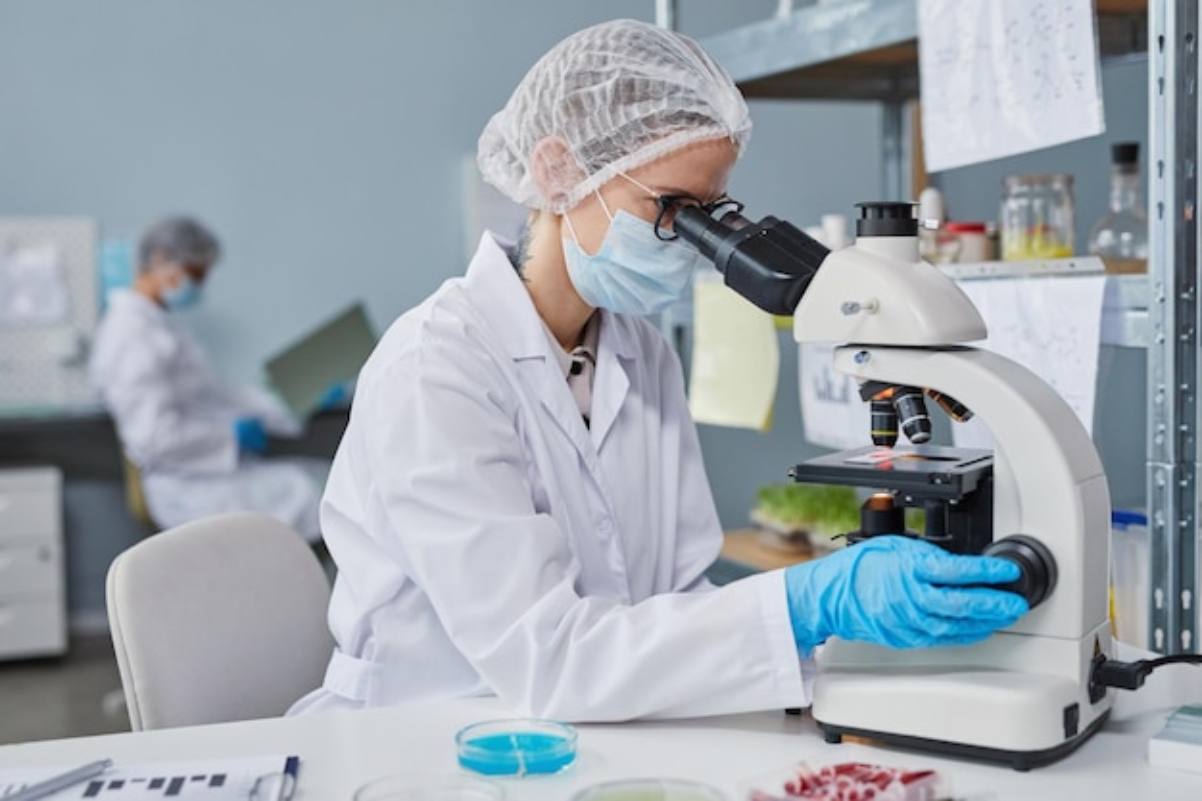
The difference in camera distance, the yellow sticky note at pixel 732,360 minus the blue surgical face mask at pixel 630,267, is 0.7 metres.
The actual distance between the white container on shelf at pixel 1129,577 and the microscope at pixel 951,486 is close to 0.5 metres.
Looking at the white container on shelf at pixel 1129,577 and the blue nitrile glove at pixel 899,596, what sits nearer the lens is the blue nitrile glove.
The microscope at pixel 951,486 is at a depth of 1.5 metres.
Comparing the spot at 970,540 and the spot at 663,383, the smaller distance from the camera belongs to the spot at 970,540.
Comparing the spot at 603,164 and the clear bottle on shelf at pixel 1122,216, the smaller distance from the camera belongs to the spot at 603,164.
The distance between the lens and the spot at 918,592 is 1.5 metres.
